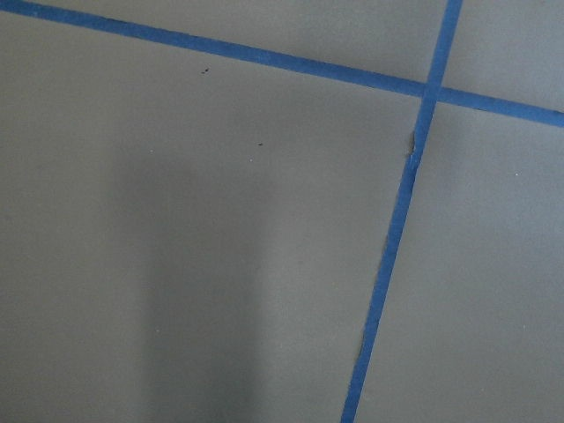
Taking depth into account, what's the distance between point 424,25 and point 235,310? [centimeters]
About 24.6 cm, straight-line.
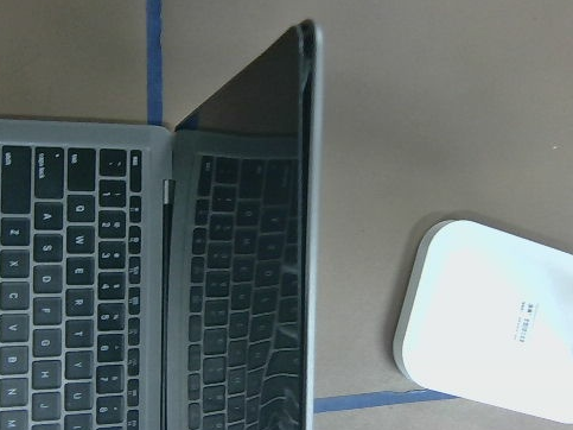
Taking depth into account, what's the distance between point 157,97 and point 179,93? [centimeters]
About 1.5 cm, straight-line.
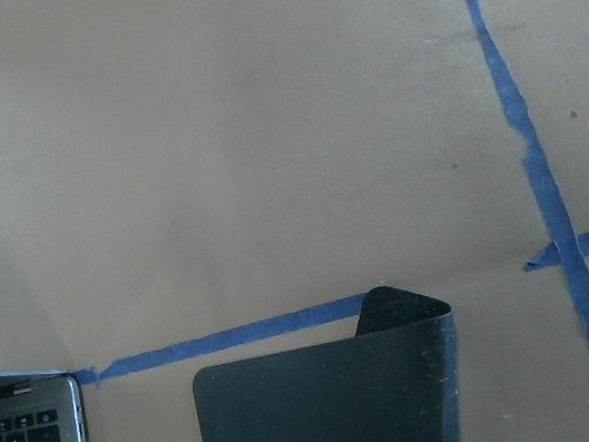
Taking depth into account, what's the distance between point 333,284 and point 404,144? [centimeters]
About 8.0 cm, straight-line.
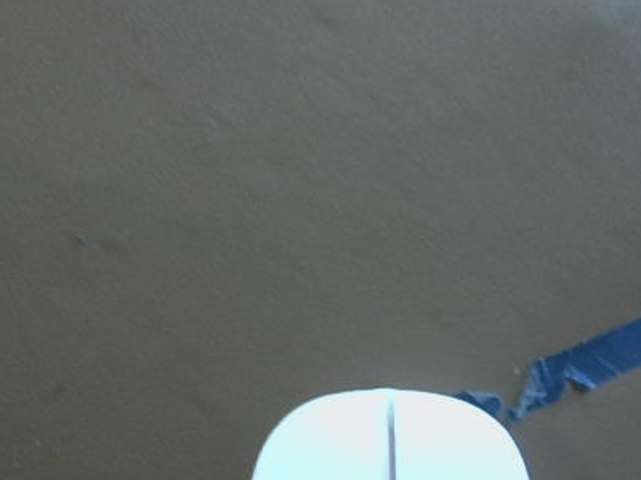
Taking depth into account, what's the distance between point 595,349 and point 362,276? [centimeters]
About 5.3 cm, straight-line.
